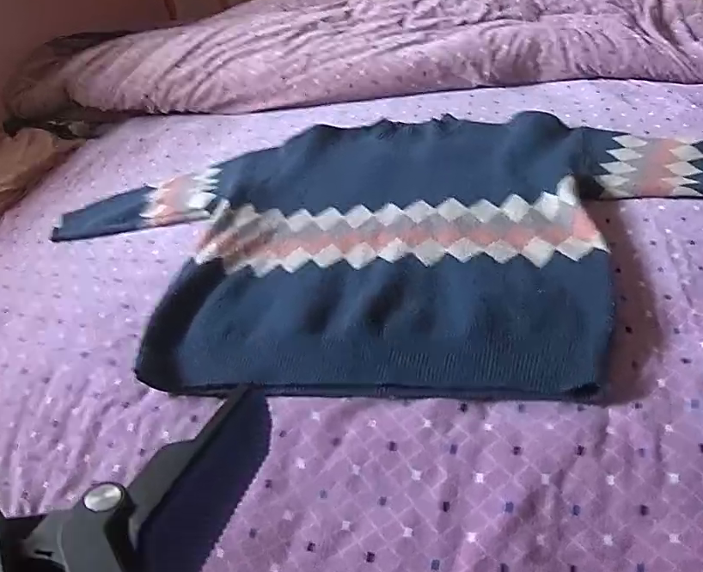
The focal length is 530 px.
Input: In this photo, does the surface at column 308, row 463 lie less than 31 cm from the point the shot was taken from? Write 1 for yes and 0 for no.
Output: 0
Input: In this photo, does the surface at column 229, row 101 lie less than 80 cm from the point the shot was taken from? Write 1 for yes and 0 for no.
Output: 0
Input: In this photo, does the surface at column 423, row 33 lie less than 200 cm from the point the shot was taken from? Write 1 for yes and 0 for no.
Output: 1
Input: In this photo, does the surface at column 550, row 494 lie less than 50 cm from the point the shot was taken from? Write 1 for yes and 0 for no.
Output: 1
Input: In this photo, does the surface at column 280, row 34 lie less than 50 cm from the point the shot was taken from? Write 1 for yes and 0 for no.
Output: 0
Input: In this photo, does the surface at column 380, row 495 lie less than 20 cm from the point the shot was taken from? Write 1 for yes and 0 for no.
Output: 0
